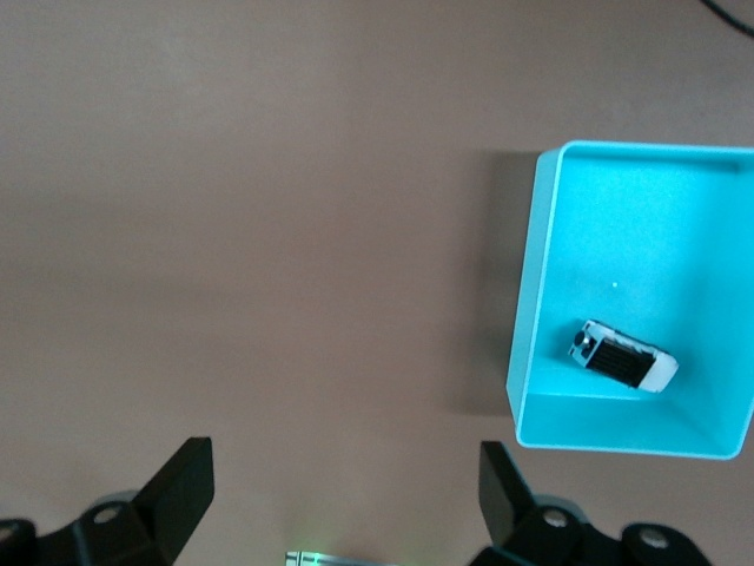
Compute the distance along the gripper's forward axis from the finger tips to the bin @ (531, 343). Roughly is fine. -> It's 27 cm.
Left or right of the claw is the bin @ (531, 343)? -> Right for the bin @ (531, 343).
